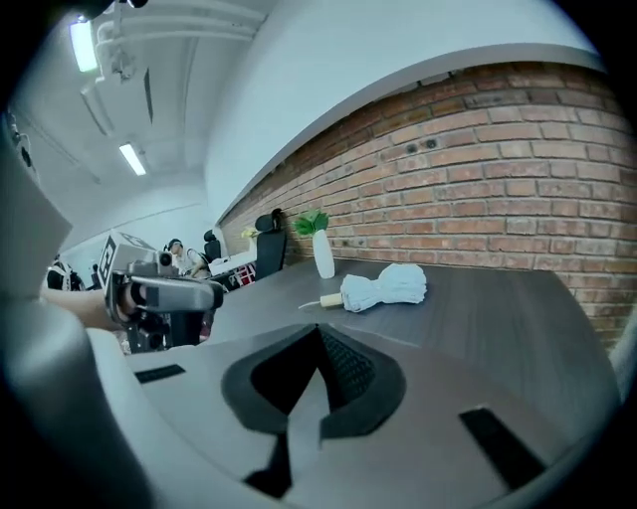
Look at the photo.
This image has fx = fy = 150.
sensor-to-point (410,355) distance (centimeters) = 21.7
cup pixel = Can't see any cup
